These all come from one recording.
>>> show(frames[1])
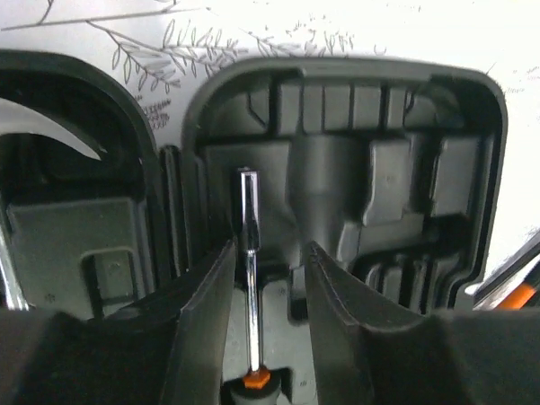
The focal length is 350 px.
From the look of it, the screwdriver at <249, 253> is 14.1 centimetres from the camera.
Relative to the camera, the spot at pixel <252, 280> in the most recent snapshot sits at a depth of 14.4 centimetres.
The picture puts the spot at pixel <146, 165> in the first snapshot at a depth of 11.7 centimetres.
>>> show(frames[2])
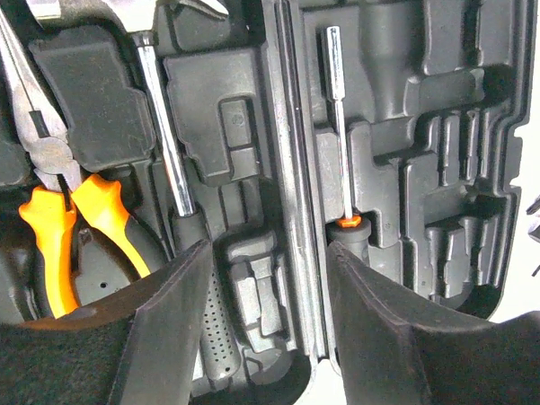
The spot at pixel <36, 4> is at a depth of 12.7 centimetres.
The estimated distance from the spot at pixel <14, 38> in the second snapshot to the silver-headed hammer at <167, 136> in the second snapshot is 6.4 centimetres.
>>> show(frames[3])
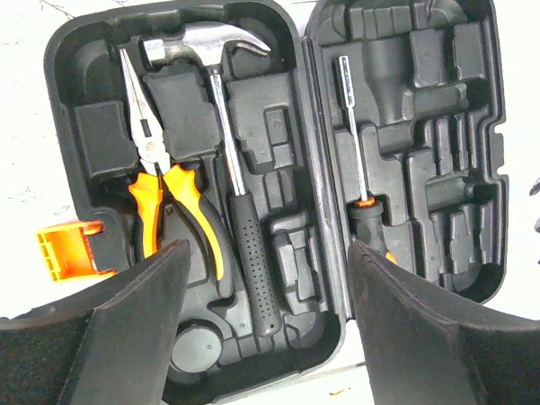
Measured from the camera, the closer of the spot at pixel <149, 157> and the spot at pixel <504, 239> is the spot at pixel <149, 157>.
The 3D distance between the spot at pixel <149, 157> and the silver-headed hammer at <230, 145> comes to 4.9 centimetres.
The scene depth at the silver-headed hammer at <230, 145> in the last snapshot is 22.1 centimetres.
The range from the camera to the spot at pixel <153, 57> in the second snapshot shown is 14.6 centimetres.
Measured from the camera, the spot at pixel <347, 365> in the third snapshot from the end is 6.5 centimetres away.
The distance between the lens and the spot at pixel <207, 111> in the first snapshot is 13.0 centimetres.
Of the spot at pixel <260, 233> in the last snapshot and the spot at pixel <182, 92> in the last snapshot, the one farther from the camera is the spot at pixel <260, 233> in the last snapshot.
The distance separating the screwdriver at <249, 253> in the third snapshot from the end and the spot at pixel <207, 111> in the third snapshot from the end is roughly 5.7 centimetres.
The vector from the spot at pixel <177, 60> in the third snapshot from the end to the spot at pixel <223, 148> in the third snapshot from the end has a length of 3.9 centimetres.
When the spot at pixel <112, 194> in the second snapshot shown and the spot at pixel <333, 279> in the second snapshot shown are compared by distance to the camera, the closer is the spot at pixel <333, 279> in the second snapshot shown.
